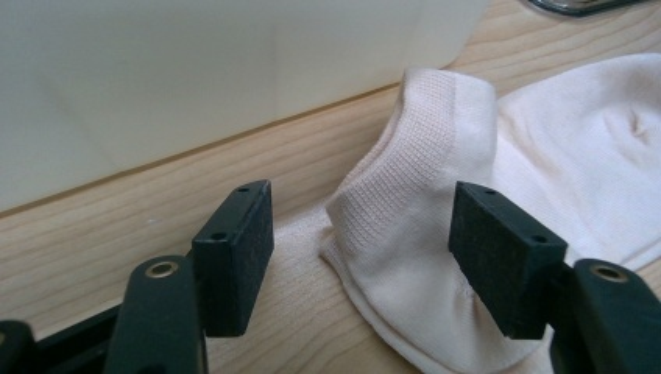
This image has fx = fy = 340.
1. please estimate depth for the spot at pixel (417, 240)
It's 9.5 cm away.
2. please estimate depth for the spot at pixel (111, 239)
It's 10.9 cm away.
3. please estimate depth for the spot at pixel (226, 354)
It's 9.6 cm away.
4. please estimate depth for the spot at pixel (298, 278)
It's 11.0 cm away.
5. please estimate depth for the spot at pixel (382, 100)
It's 15.6 cm away.
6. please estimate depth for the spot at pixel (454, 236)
It's 9.2 cm away.
